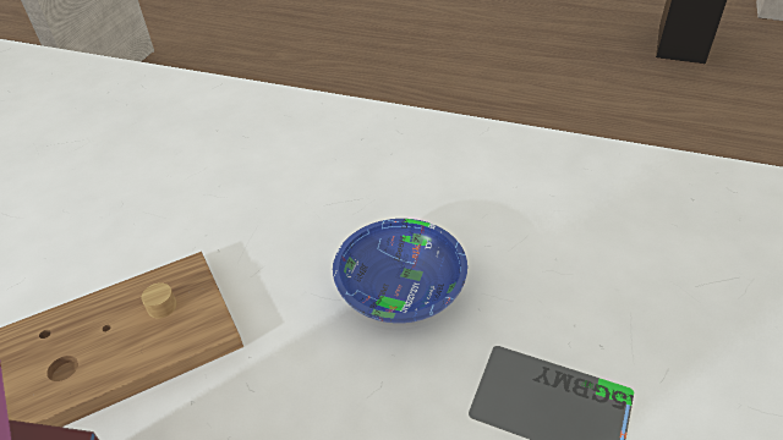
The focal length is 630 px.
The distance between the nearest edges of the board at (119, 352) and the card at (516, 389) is 14.9 cm.
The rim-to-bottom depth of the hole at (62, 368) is 0.7 cm.
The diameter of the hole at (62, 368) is 1.8 cm.
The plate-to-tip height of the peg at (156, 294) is 1.3 cm.
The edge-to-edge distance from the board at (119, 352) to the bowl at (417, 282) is 6.8 cm.
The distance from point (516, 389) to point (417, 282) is 10.1 cm.
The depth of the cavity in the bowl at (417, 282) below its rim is 2.2 cm.
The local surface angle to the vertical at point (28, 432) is 90°.
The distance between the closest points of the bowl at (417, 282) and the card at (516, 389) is 3.8 cm.
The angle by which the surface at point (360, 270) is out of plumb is 56°.
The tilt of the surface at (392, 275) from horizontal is 1°.
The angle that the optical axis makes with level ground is 43°.
